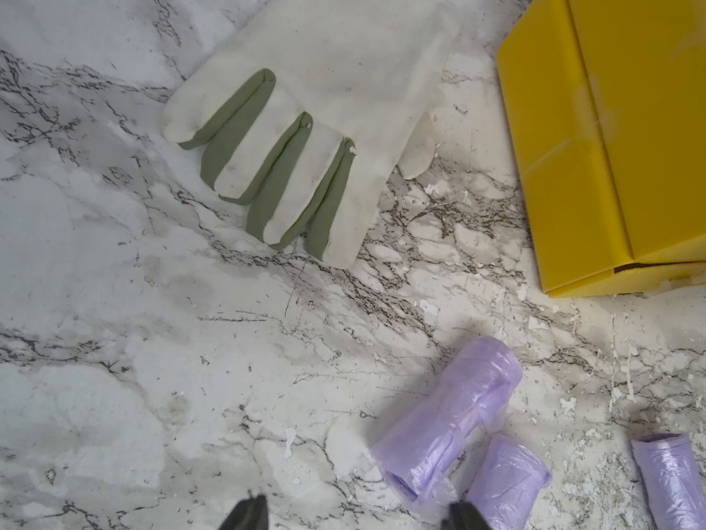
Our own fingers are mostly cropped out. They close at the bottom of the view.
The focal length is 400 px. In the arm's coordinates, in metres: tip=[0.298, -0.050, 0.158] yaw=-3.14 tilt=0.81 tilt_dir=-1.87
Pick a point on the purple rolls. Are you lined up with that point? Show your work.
Purple rolls: pixel (454, 415)
Where the gripper would land if it went straight down: (275, 460)
Gap right in the picture ≈ 0.095 m
Gap up in the picture ≈ 0.024 m
Picture right, in the arm's axes = (cos(yaw), sin(yaw)) = (cos(-3.14), sin(-3.14)) = (-1.000, -0.002)
Picture up, in the arm's axes = (-sin(yaw), cos(yaw)) = (0.002, -1.000)
Move = gap right × picture right + gap up × picture up = 0.095 × (-1.000, -0.002) + 0.024 × (0.002, -1.000) = (-0.095, -0.024) m
Target = tip + move = (0.298, -0.050) + (-0.095, -0.024) = (0.203, -0.074) m
Distance to move = √((-0.095)² + (-0.024)²) = 0.098 m
Lined up (within 0.02 m)? 0.098 ≥ 0.02, so no
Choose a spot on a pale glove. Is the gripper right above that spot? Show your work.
Pale glove: pixel (329, 81)
Where the gripper would land if it went straight down: (275, 460)
Gap right in the picture ≈ 0.023 m
Gap up in the picture ≈ 0.237 m
Picture right, in the arm's axes = (cos(yaw), sin(yaw)) = (cos(-3.14), sin(-3.14)) = (-1.000, -0.002)
Picture up, in the arm's axes = (-sin(yaw), cos(yaw)) = (0.002, -1.000)
Move = gap right × picture right + gap up × picture up = 0.023 × (-1.000, -0.002) + 0.237 × (0.002, -1.000) = (-0.023, -0.237) m
Target = tip + move = (0.298, -0.050) + (-0.023, -0.237) = (0.275, -0.287) m
Distance to move = √((-0.023)² + (-0.237)²) = 0.238 m
Lined up (within 0.02 m)? 0.238 ≥ 0.02, so no
